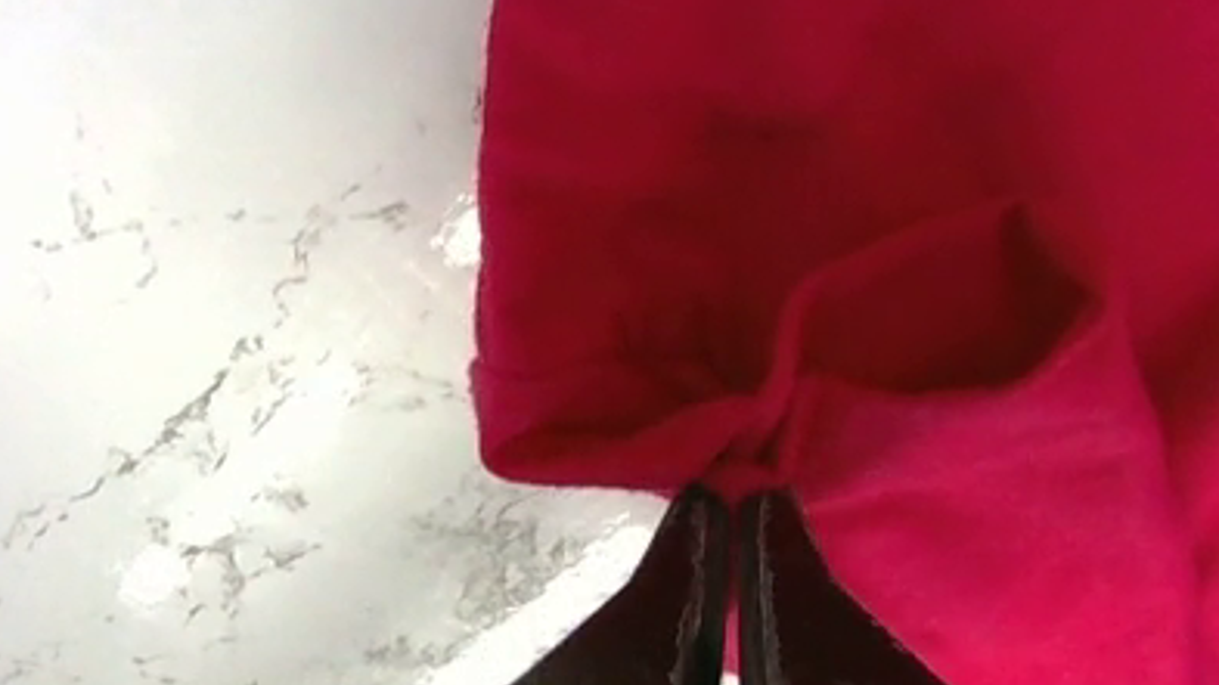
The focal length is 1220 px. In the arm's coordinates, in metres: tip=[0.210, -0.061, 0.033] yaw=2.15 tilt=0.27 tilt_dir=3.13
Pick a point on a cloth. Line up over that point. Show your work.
Cloth: at (1105, 75)
Where the gripper would land: (720, 449)
Gap right in the image: about 0.049 m
Gap up in the image: about 0.044 m
Image right, in the arm's axes = (cos(yaw), sin(yaw)) = (cos(2.15), sin(2.15)) = (-0.547, 0.837)
Image up, in the arm's axes = (-sin(yaw), cos(yaw)) = (-0.837, -0.547)
Move = gap right * image right + gap up * image up = 0.049 * (-0.547, 0.837) + 0.044 * (-0.837, -0.547) = (-0.064, 0.017) m
New position = tip + move = (0.210, -0.061) + (-0.064, 0.017) = (0.146, -0.044) m
Length of the move = sqrt((-0.064)^2 + 0.017^2) = 0.066 m
Lined up before the move (within 0.02 m)? 0.066 >= 0.02, so no
